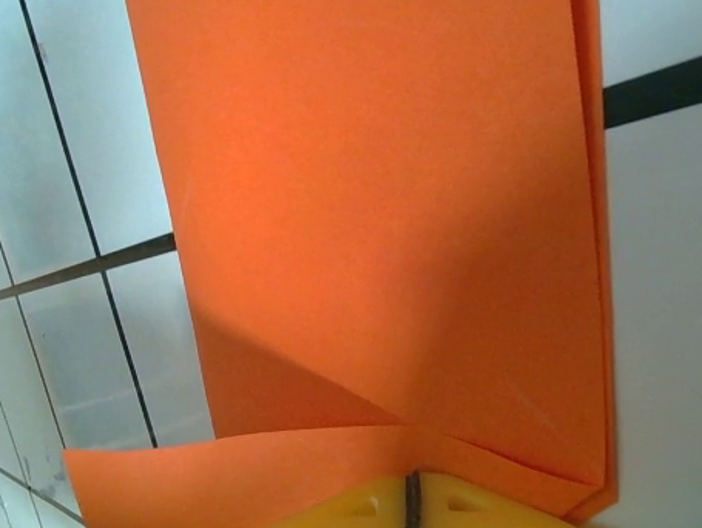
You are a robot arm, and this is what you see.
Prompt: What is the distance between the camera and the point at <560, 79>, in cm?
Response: around 6.1 cm

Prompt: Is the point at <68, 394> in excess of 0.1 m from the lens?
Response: yes

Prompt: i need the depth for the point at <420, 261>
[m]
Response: around 0.082 m

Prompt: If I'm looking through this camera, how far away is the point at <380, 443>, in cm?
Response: around 9.6 cm

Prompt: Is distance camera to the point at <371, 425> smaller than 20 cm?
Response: yes

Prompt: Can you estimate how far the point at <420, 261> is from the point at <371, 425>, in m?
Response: around 0.031 m

